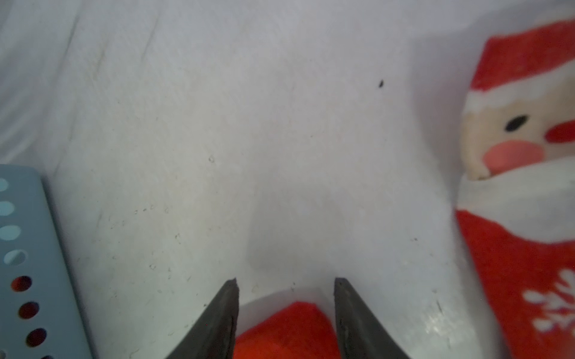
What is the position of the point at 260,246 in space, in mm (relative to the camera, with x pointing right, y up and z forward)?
(-12, -35, 108)

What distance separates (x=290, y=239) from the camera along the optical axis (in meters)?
0.10

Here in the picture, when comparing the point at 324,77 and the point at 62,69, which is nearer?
the point at 324,77

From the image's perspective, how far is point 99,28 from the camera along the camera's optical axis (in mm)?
142

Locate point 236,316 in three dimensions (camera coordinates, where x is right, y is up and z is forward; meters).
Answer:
(-0.022, -0.060, 0.092)

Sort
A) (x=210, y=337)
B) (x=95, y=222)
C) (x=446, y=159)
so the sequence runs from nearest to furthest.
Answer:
(x=210, y=337)
(x=446, y=159)
(x=95, y=222)

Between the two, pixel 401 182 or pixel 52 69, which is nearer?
pixel 401 182

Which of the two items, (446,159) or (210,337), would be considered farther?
(446,159)

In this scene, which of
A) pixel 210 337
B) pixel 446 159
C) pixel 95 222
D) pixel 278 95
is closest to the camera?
pixel 210 337

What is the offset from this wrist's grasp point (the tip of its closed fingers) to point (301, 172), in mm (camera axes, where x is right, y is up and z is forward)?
(8, 52, 8)

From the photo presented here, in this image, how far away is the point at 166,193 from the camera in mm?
123

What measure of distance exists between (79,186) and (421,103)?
8.44 inches

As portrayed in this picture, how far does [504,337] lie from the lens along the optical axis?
0.08 meters

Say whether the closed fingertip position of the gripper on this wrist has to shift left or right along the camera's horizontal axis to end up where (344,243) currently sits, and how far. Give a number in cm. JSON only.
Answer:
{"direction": "right", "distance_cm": 2.9}

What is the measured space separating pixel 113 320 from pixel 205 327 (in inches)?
4.45

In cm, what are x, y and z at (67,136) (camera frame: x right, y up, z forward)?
(-15.7, 2.7, 14.6)

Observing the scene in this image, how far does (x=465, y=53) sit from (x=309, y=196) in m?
0.09

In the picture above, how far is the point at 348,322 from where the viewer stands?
75 millimetres

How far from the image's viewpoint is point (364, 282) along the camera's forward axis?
95 mm

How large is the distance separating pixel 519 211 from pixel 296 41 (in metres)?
0.12

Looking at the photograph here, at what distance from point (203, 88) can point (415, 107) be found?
113 millimetres

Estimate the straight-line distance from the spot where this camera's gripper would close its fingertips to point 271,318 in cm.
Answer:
2.0

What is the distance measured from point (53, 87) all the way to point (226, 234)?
174 millimetres

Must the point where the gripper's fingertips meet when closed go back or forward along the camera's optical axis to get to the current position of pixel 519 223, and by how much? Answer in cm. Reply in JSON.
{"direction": "back", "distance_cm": 1.8}

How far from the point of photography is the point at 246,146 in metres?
0.11

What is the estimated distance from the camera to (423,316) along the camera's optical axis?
0.09 m

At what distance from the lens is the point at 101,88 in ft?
0.46
